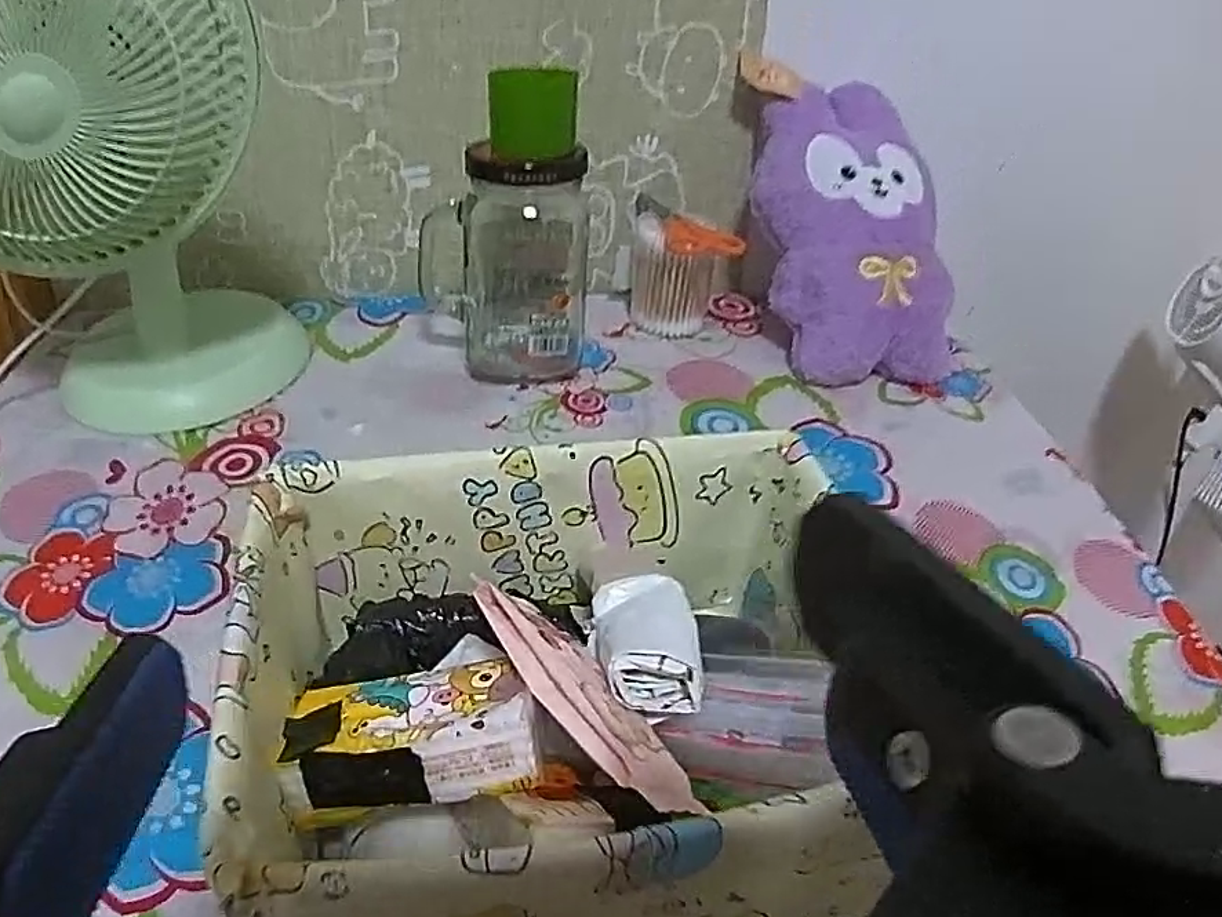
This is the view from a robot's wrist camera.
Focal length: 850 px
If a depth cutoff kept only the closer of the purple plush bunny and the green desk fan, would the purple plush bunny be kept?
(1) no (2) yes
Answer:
(1)
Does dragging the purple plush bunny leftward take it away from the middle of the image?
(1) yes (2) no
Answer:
(2)
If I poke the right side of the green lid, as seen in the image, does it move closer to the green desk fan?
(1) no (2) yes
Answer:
(2)
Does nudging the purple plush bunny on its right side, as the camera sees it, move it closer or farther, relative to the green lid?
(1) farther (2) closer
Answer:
(2)
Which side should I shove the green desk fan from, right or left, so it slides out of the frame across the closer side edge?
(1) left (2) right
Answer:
(2)
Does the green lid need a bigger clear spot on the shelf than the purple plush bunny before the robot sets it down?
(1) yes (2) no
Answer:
(2)
